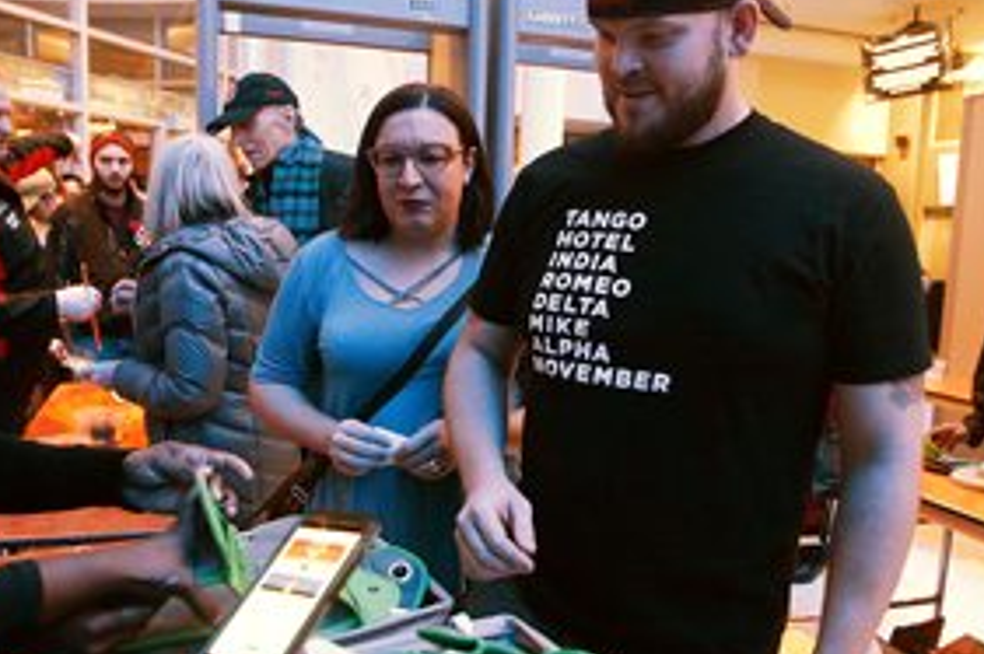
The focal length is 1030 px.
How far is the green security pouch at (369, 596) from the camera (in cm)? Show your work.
Edges: (352, 572), (391, 619)
Actual size ≈ 6.7 cm
Size in the image = sqrt((391 - 352)^2 + (619 - 572)^2) = 61 px
Depth = focal length * actual size / size in the image = 1030 * 6.7 / 61 = 113.1 cm
